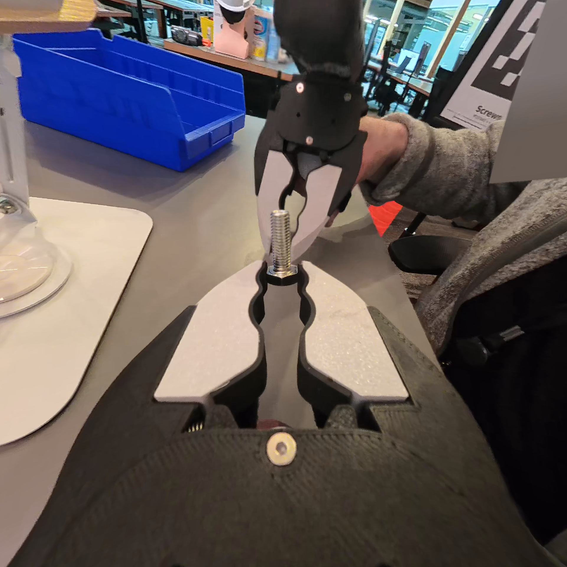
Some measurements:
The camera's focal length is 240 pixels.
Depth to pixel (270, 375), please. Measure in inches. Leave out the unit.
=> 7.2
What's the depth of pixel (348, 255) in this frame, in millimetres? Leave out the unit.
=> 306
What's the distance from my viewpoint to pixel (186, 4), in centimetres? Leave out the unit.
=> 393.2
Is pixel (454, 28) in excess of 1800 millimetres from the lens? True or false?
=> true
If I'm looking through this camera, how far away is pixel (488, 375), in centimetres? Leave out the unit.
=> 21.6
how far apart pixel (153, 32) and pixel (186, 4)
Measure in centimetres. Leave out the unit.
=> 72.5
